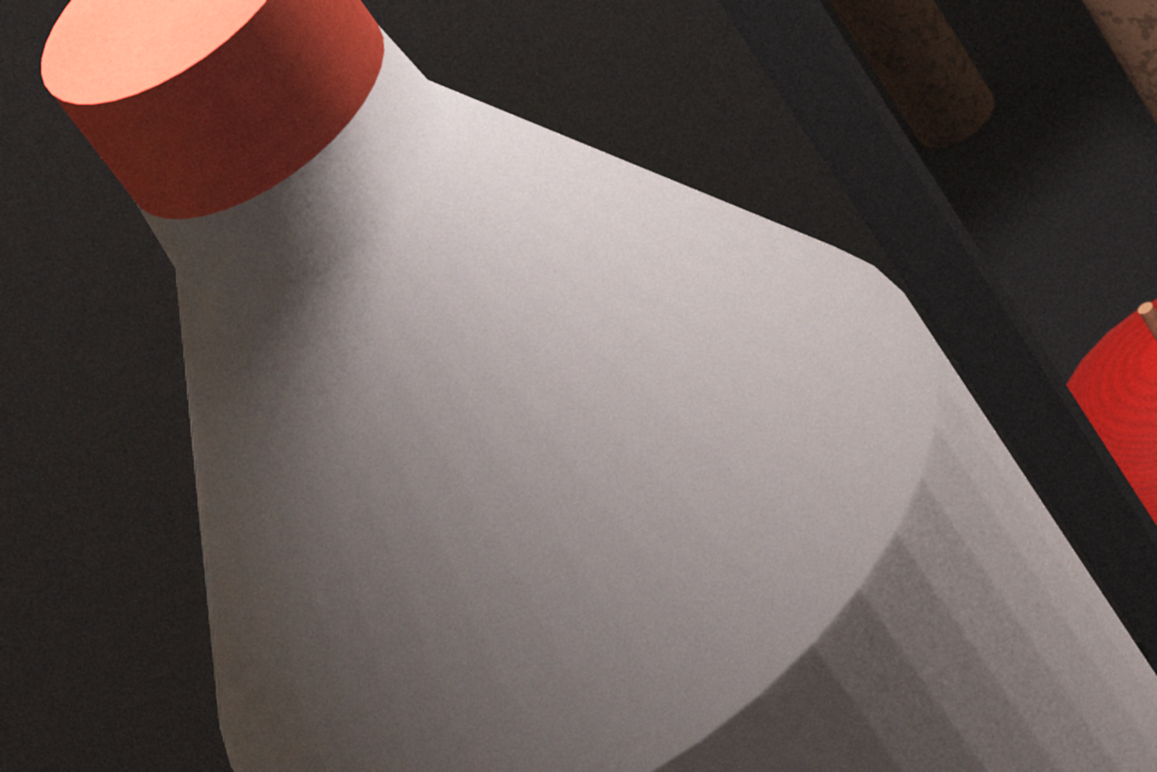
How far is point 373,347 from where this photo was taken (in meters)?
0.466

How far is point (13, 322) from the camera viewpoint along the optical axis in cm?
60.6

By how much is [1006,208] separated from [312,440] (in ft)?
1.552

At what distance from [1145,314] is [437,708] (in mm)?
296

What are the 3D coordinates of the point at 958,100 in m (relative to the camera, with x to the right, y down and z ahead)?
(0.076, -0.057, 0.949)

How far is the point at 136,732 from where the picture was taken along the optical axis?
2.126ft

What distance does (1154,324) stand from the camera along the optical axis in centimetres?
74.9

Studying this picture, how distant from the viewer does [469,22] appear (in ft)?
1.919

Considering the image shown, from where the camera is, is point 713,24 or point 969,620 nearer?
point 969,620

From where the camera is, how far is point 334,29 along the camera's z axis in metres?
0.461

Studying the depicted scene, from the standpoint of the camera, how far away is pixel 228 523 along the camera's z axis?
48.5cm

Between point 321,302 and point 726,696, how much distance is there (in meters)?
0.056

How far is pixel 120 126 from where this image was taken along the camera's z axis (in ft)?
1.503

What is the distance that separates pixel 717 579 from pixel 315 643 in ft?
0.138

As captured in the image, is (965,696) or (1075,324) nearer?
(965,696)

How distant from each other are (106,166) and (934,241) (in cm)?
10.6

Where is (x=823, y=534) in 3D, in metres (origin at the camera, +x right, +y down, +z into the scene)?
(0.025, 0.015, 0.475)

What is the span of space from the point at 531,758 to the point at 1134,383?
11.78 inches

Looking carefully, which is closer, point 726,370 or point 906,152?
point 726,370

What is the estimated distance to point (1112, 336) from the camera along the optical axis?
0.772 meters

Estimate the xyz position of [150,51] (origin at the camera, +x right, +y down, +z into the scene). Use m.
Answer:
(-0.041, -0.032, 0.459)

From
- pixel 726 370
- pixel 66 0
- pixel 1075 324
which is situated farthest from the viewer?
pixel 1075 324

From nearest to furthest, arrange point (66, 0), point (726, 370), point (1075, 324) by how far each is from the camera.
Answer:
point (726, 370)
point (66, 0)
point (1075, 324)
